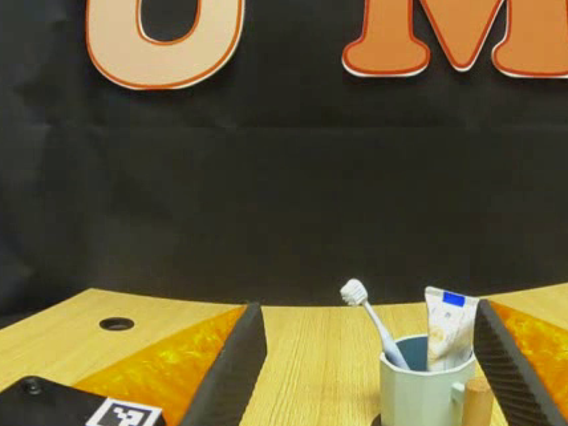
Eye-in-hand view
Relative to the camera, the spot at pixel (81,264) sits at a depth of 73.8 centimeters.
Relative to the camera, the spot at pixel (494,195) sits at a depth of 58.7 centimeters.
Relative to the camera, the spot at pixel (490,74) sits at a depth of 53.8 centimeters.
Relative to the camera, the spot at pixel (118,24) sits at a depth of 59.6 centimeters.
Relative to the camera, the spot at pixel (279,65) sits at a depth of 58.4 centimeters.
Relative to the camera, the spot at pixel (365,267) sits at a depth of 65.1 centimeters.
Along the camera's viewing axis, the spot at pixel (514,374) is 9.5 centimeters out.
